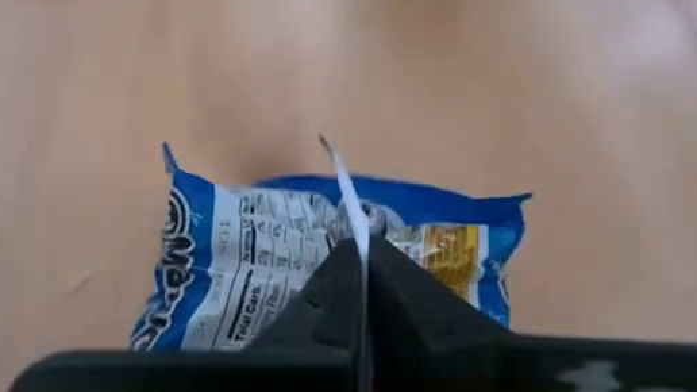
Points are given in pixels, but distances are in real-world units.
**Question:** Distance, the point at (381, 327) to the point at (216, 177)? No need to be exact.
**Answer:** 9 centimetres.

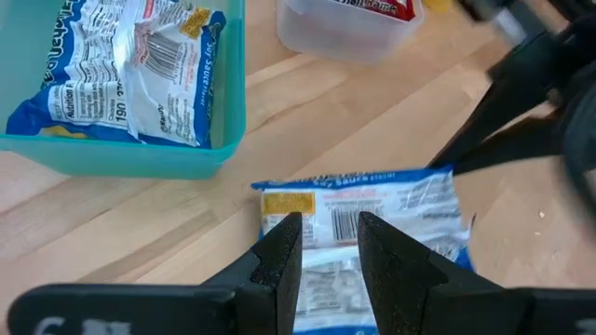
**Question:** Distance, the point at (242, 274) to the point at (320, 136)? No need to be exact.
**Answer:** 21 centimetres.

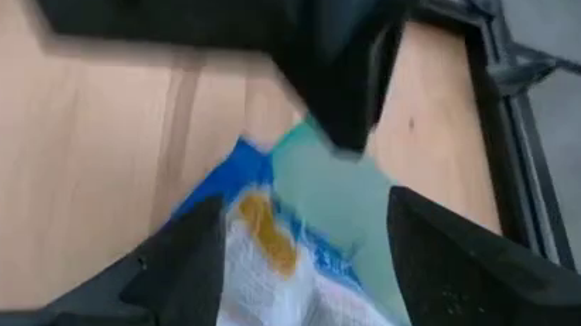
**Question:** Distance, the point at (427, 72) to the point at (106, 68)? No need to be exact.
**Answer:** 23 centimetres.

